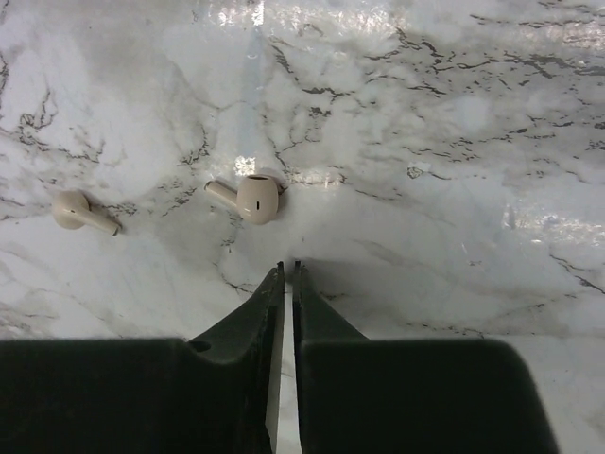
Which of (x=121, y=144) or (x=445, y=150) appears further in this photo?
(x=121, y=144)

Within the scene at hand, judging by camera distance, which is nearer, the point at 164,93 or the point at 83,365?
the point at 83,365

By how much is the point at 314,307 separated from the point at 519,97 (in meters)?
0.083

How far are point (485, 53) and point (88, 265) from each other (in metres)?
0.201

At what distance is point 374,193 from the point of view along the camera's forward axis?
12.9cm

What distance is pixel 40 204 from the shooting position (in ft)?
0.620

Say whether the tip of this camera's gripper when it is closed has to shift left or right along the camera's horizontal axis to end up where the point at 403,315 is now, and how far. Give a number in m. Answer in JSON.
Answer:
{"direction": "right", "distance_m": 0.044}

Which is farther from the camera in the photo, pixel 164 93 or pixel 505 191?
pixel 164 93

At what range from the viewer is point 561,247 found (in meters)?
0.116

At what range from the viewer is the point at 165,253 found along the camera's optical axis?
0.173 metres

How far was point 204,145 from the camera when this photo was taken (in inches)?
5.68

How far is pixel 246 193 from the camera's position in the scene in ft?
0.453

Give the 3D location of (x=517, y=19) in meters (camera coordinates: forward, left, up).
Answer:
(0.098, -0.057, 0.056)

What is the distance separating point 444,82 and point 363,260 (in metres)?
0.066

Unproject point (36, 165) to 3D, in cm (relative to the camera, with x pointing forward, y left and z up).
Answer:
(17.9, 13.1, 3.1)

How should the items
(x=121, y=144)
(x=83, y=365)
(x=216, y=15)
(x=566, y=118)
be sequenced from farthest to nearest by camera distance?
1. (x=121, y=144)
2. (x=216, y=15)
3. (x=566, y=118)
4. (x=83, y=365)

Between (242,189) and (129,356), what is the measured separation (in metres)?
0.109

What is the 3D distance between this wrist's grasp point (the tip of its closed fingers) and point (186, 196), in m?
0.056

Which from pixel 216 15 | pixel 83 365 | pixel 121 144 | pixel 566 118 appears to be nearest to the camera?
pixel 83 365

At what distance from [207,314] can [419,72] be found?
138 millimetres

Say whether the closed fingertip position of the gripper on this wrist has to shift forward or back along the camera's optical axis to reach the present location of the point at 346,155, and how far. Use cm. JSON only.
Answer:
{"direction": "back", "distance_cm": 2.1}

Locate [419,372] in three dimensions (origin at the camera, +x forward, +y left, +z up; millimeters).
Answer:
(32, -10, -12)

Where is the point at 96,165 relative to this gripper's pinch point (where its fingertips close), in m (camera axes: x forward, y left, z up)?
(0.017, 0.088, 0.048)

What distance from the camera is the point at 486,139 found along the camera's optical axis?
4.40 inches

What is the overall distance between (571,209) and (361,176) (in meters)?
0.065

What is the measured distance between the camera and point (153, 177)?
0.519ft

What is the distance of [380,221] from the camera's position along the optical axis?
0.435 feet
